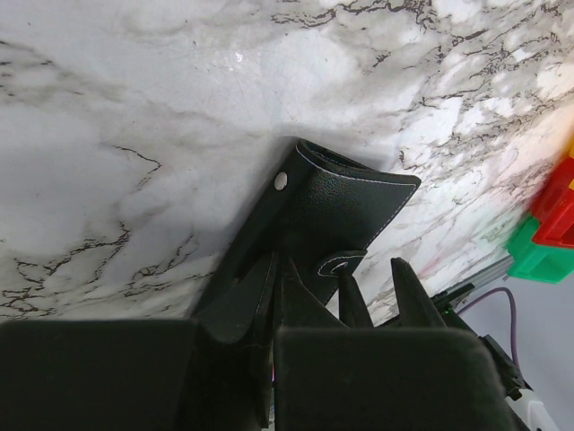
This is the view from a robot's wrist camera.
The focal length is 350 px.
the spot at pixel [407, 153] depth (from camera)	18 cm.
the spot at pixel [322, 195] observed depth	13 cm.
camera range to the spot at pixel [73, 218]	10 cm.
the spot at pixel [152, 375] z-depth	3 cm.
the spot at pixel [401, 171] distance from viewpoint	19 cm.
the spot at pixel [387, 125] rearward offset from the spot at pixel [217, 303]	6 cm.
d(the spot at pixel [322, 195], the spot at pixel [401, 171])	8 cm.
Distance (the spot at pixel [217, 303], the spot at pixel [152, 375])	6 cm.
